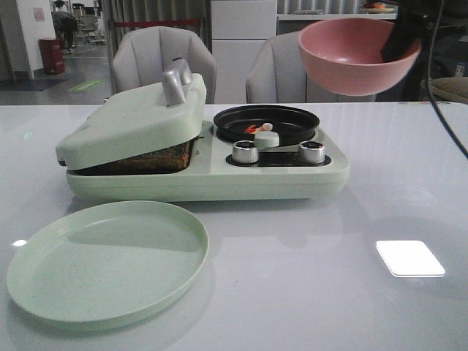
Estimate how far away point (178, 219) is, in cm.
41.9
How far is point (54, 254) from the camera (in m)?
0.370
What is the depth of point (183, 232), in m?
0.406
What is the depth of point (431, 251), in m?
0.387
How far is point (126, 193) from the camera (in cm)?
42.5
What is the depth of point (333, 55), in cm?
48.4
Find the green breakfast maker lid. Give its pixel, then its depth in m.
(142, 123), 0.406 m
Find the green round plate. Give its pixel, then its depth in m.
(106, 263), 0.356 m
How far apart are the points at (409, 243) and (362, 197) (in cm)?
11.0
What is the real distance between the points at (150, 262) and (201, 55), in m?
1.547
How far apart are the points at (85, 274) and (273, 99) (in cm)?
115.2
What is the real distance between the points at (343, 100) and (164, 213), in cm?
110.2
